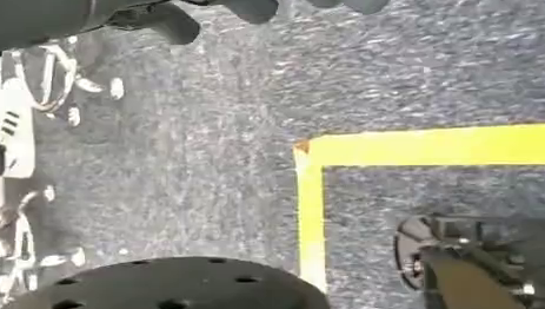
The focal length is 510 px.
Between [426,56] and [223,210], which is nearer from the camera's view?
[426,56]

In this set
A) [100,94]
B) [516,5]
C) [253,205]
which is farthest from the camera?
[100,94]

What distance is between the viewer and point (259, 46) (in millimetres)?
771

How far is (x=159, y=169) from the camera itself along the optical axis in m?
0.929

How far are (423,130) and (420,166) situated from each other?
0.143 feet

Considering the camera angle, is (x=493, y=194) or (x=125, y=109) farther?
(x=125, y=109)

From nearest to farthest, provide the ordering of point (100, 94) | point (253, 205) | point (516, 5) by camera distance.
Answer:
point (516, 5) → point (253, 205) → point (100, 94)

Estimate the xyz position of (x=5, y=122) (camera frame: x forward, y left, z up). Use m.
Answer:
(1.283, 0.702, 0.085)

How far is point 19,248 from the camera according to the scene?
1252 millimetres

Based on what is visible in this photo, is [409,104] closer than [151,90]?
Yes

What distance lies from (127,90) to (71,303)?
905 mm

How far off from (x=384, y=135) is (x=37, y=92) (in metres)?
0.921

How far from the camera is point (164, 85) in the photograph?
3.028 feet

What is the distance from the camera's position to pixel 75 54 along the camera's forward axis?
1.131 meters

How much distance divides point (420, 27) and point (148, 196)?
58.6cm

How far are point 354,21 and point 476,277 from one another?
0.393 metres

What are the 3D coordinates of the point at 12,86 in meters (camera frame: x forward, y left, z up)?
(1.286, 0.687, 0.178)

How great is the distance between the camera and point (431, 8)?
23.43 inches

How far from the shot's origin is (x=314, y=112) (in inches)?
27.76

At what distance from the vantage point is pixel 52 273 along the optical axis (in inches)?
46.60

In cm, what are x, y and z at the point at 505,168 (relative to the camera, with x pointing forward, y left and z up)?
(54.6, -24.6, -1.4)

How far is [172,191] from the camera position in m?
0.906

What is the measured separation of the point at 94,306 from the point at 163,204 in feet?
2.634
